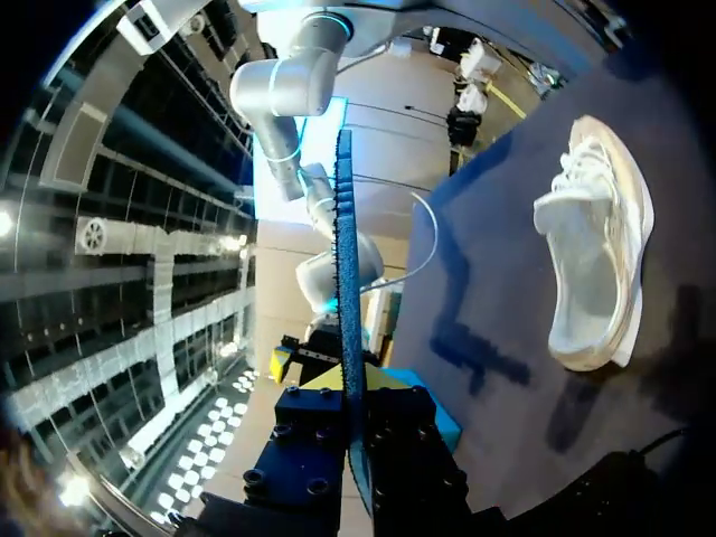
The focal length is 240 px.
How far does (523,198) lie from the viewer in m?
0.339

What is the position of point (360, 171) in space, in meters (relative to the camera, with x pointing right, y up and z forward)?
(0.045, 0.961, 2.081)

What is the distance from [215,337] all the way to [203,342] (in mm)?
513

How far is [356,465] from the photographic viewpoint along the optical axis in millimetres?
76

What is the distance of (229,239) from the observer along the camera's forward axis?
612.5 cm

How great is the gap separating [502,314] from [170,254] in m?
5.559

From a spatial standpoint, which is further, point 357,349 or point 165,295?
point 165,295

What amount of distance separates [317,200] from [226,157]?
247.42 inches

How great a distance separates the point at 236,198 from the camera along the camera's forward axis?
6.176 meters

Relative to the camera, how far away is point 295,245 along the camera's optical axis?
7.277ft

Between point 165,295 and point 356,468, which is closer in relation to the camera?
point 356,468

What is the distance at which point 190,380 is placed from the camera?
4.474 meters

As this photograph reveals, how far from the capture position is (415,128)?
2003mm

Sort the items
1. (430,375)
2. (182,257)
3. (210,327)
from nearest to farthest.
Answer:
(430,375) → (182,257) → (210,327)

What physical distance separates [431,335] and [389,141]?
2.006m

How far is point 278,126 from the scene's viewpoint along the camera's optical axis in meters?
0.403

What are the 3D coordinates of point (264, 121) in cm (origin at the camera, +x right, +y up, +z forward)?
(-17.7, 29.5, 36.4)

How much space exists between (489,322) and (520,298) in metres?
0.097

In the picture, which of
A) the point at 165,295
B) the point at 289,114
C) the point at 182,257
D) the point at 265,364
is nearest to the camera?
the point at 289,114

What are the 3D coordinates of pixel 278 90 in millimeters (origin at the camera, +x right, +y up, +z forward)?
(-131, 308, 292)

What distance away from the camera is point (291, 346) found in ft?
0.980

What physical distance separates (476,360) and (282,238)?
207.8 cm

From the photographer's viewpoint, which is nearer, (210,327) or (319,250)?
(319,250)
